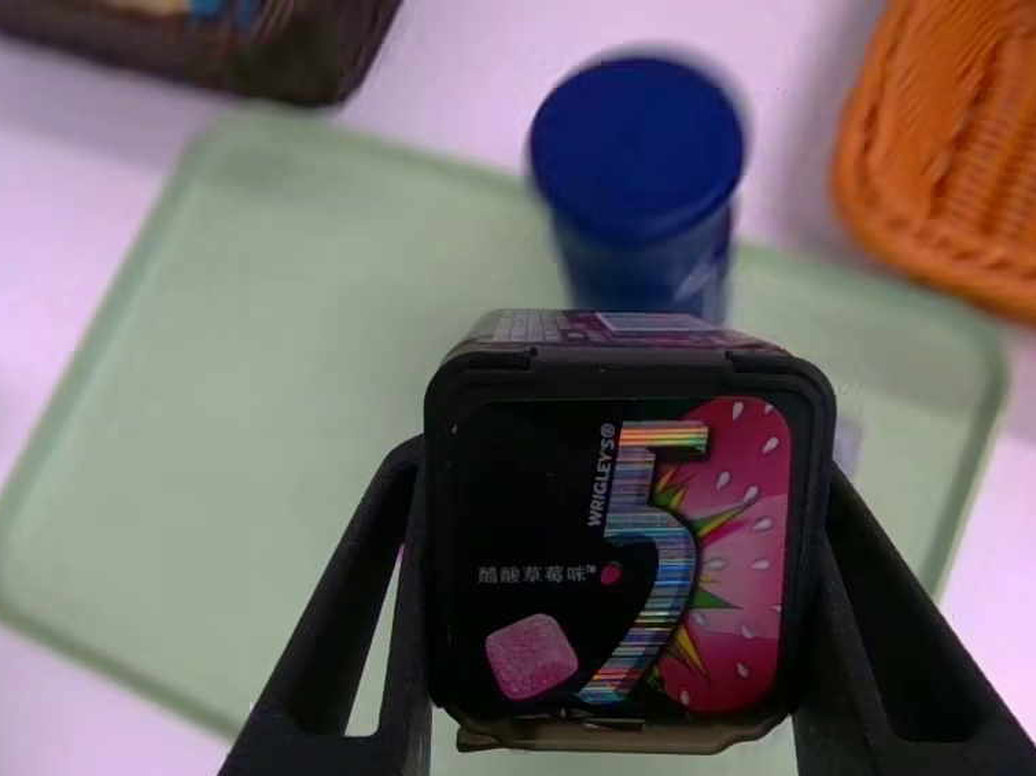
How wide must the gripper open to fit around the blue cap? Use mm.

46 mm

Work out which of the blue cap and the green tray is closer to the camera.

The blue cap

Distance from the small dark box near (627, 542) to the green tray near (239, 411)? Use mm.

331 mm

